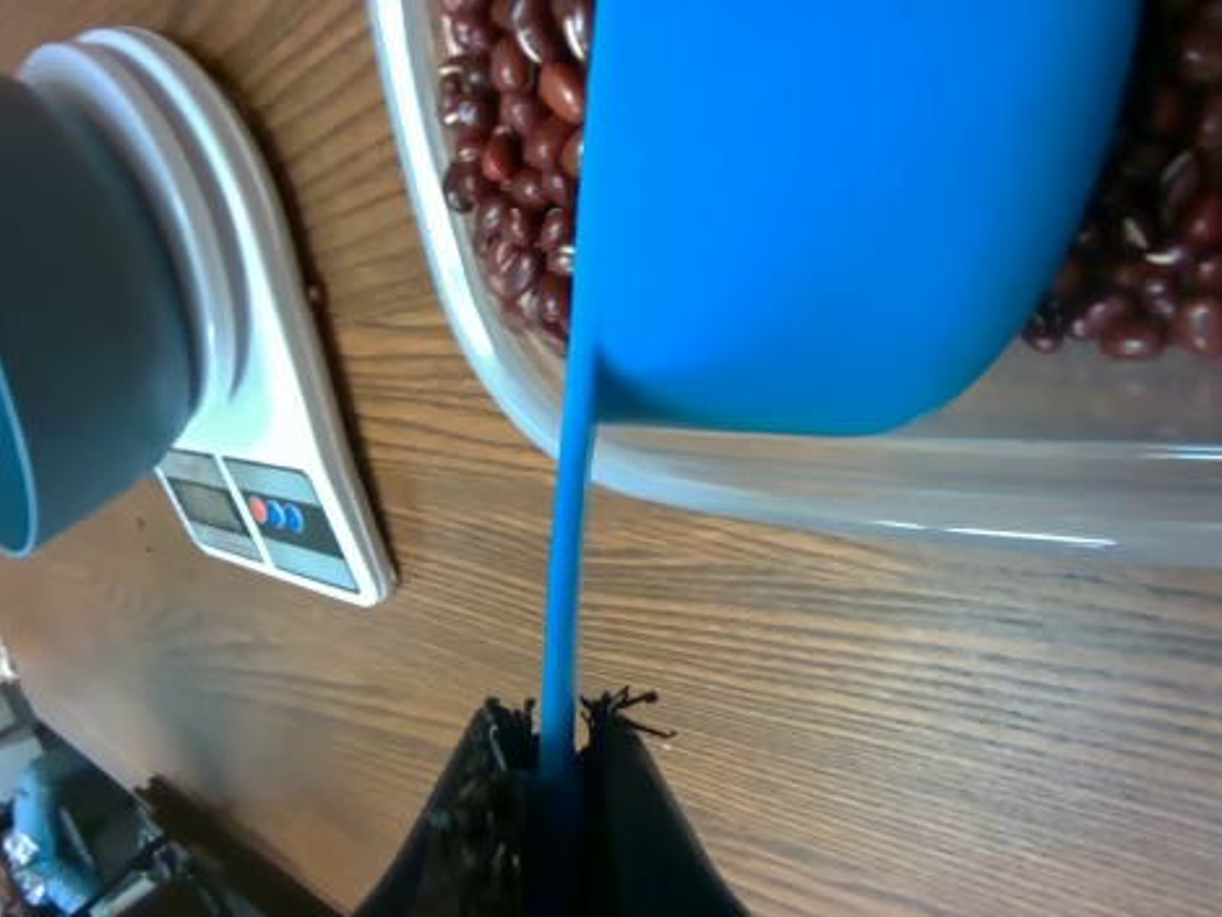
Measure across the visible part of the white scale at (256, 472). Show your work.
True span ~ 21.4 cm
Opposite edges: (111, 31), (303, 584)
Span in the image = sqrt((303 - 111)**2 + (584 - 31)**2) = 585 px
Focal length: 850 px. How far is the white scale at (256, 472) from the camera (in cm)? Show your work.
Depth = focal length * true span / span in the image = 850 * 21.4 / 585 = 31.1 cm
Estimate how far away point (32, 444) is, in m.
0.236
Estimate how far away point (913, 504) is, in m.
0.106
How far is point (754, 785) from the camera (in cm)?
24.5
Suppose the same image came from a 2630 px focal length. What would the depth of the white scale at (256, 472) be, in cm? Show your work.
Depth = focal length * true span / span in the image = 2630 * 21.4 / 585 = 96.2 cm
